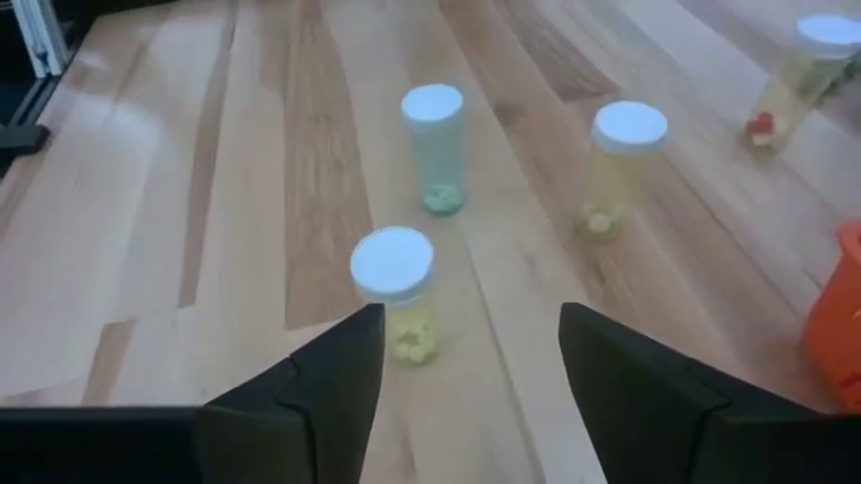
**Question:** What's the minimum gripper opening that fits around the bottle near (393, 254) (meters)? Just the number.
**Answer:** 0.020

**Question:** From where this photo was taken, how far away is the bottle near (393, 254) (meters)? Just the number.
**Answer:** 0.138

